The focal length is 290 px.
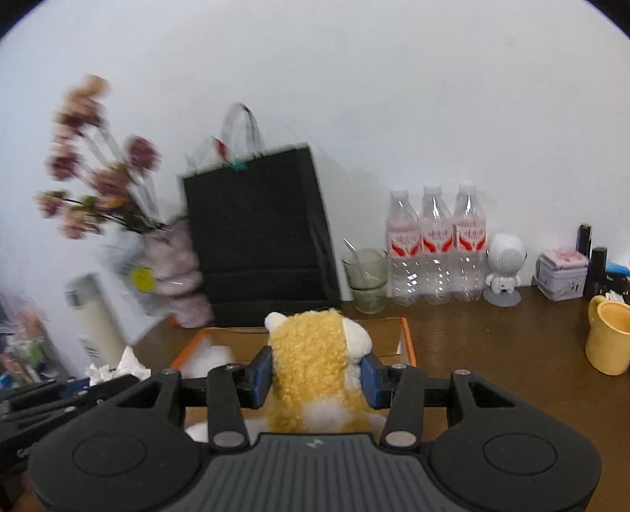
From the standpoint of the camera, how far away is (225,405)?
7.0 centimetres

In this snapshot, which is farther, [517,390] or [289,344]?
[517,390]

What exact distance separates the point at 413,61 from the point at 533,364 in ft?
1.750

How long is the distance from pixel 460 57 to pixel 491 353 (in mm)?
509

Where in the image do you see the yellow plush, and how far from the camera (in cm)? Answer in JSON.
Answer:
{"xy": [315, 362], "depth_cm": 12.1}

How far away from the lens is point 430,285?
21.13 inches

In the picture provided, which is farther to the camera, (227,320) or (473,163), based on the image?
(227,320)

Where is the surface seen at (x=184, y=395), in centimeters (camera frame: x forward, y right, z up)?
(8.4, -4.3, -3.6)

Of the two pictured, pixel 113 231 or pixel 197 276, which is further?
pixel 113 231

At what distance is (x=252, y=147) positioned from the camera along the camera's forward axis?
0.508 metres

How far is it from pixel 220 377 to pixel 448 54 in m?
0.576

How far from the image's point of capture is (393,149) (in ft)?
1.549

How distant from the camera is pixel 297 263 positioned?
0.489 meters

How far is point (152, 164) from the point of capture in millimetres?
415

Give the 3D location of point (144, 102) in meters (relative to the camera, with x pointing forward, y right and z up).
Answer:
(0.495, -0.400, 0.419)

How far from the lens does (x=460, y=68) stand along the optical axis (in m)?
0.366

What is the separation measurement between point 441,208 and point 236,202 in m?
0.360

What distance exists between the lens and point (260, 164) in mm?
437
